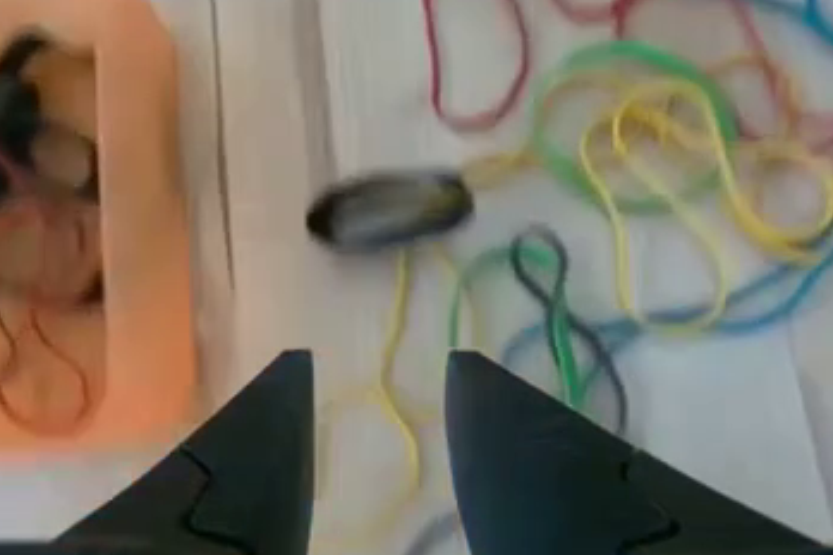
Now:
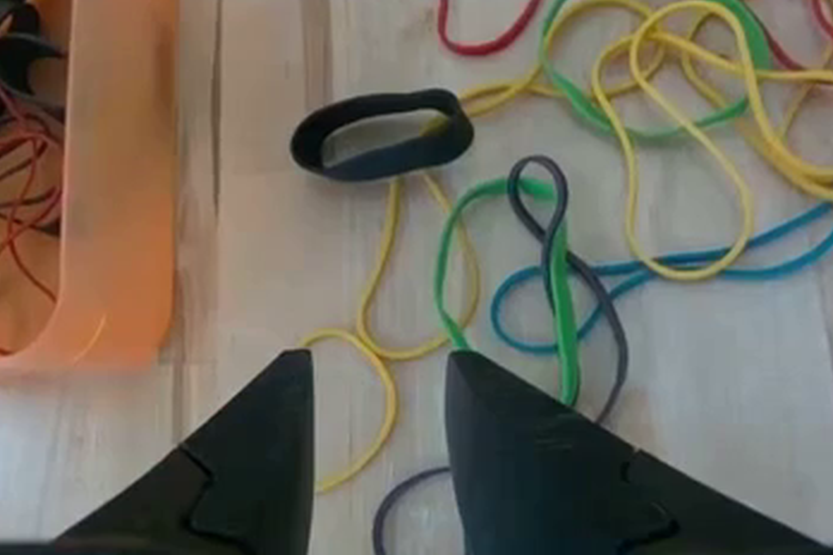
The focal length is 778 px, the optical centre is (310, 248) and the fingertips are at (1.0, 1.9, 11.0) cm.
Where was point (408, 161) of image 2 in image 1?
[414, 229]
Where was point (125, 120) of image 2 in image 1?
[146, 205]
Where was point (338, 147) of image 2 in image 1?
[348, 217]
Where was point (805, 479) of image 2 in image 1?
[786, 507]
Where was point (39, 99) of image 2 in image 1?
[44, 175]
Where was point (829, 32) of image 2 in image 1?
[784, 108]
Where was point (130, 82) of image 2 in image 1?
[146, 158]
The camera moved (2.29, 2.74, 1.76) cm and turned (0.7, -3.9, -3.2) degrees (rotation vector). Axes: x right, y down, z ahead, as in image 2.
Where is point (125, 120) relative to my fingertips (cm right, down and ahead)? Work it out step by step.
In image 1: (146, 205)
Lens distortion: small
Without the rotation = (146, 205) rotated by (-0.7, 3.9, 3.2) degrees = (203, 207)
Shift in y = 207 − 120 = 87 px
Pixels from centre = 207 − 248 = -41 px
Depth = (focal length × move down − pixels from centre × move ahead) / shift = (778 × 2.74 − (-41) × 1.76) / 87 = (2131.72 − (-72.16)) / 87 = 2203.88 / 87 = 25.3 cm
Right of the camera = (x − centre x) × depth / focal length = (125 − 310) × 25.3 / 778 = -6.0 cm
Down from the camera = (y − centre y) × depth / focal length = (120 − 248) × 25.3 / 778 = -4.2 cm
Offset = (right, down, depth) − fingertips = (-6.0, -4.2, 25.3) − (1.0, 1.9, 11.0) = (-7.0, -6.1, 14.3) cm
Would the fingertips close on that exact spot? no
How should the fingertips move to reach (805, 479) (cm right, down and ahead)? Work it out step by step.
In image 1: (786, 507)
Lens distortion: small
Without the rotation = (786, 507) rotated by (-0.7, 3.9, 3.2) degrees = (848, 559)
Shift in y = 559 − 479 = 80 px
Pixels from centre = 559 − 248 = 311 px
Depth = (focal length × move down − pixels from centre × move ahead) / shift = (778 × 2.74 − 311 × 1.76) / 80 = (2131.72 − 547.36) / 80 = 1584.36 / 80 = 19.8 cm
Right of the camera ≈ 12.8 cm
Down from the camera ≈ 6.0 cm
Offset = (right, down, depth) − fingertips = (12.8, 6.0, 19.8) − (1.0, 1.9, 11.0) = (11.8, 4.1, 8.8) cm
Would the fingertips close on that exact spot? no
